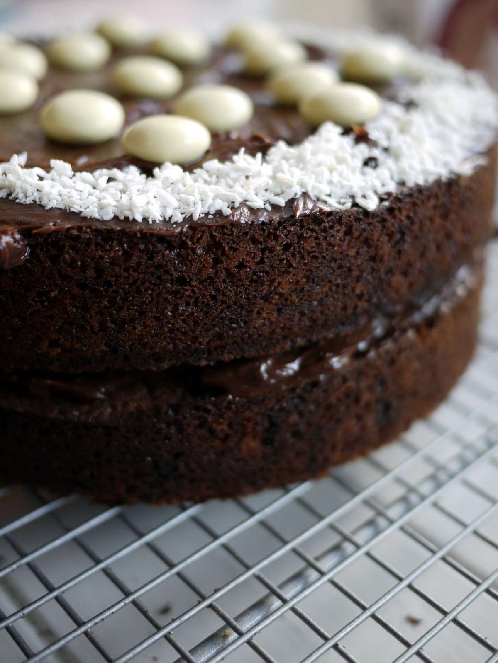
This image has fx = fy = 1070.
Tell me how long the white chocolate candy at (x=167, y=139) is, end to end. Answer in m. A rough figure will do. approx. 0.02 m
